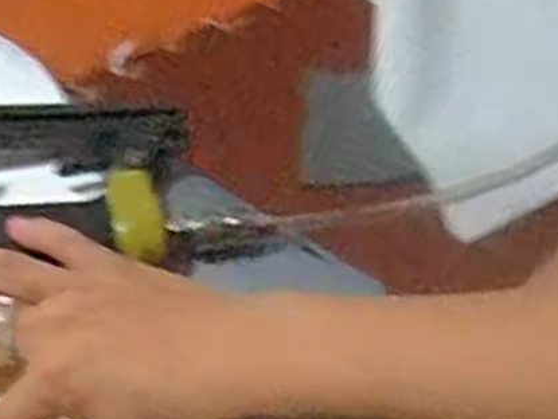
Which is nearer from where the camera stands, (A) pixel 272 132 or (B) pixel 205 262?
(B) pixel 205 262

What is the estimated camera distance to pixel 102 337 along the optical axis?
16.94 inches

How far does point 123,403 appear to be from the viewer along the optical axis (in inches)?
16.84

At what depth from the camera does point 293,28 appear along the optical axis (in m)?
1.01

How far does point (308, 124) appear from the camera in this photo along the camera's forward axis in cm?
92.2

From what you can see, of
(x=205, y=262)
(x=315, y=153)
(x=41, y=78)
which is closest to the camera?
(x=205, y=262)

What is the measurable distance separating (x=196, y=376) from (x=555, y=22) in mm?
749

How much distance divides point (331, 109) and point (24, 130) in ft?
1.40

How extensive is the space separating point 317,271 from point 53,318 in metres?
0.17

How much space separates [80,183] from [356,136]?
0.41 m

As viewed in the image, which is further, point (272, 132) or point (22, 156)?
point (272, 132)

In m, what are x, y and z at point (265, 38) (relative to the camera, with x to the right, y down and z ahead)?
(-0.013, -0.163, 0.995)

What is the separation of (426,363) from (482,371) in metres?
0.02

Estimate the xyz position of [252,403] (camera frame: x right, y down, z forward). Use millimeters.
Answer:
(-11, 79, 424)

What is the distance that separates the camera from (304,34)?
39.89 inches

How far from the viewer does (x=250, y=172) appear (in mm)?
983

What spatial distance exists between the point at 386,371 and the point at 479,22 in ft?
2.31

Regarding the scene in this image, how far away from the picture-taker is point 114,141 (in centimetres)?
56.0

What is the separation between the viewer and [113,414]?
0.43 meters

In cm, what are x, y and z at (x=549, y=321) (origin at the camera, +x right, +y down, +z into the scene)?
(10.8, 4.5, 42.8)

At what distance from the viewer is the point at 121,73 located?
3.112 feet

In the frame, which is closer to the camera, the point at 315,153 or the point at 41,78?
the point at 41,78

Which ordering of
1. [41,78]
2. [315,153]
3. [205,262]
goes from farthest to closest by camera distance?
[315,153] > [41,78] > [205,262]
